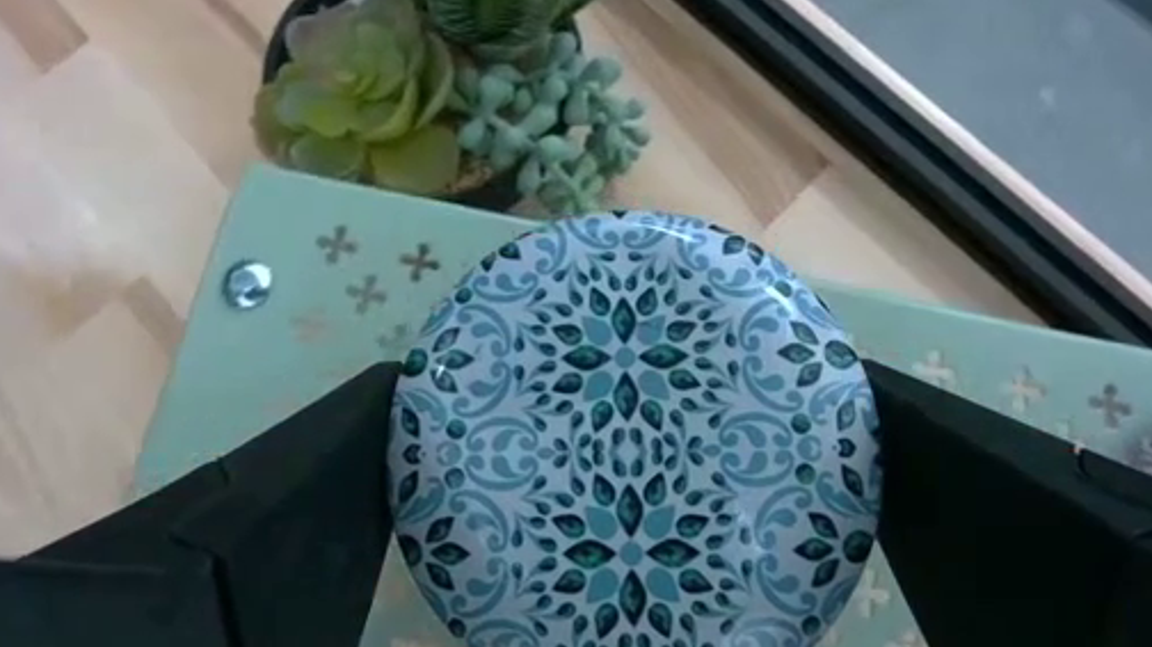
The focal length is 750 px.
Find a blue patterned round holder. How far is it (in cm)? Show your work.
Pixel: (636, 474)
Endpoints: (392, 448), (876, 453)
Span in the image = sqrt((876 - 392)**2 + (453 - 448)**2) = 484 px
Actual span ~ 5.8 cm
Distance from the camera = focal length * actual span / span in the image = 750 * 5.8 / 484 = 9.0 cm
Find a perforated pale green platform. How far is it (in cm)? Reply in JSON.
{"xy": [369, 252], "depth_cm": 13.8}
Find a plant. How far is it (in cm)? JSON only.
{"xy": [348, 108], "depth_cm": 21.4}
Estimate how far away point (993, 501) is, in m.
0.075
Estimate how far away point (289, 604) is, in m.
0.068
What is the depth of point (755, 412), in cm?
8.8
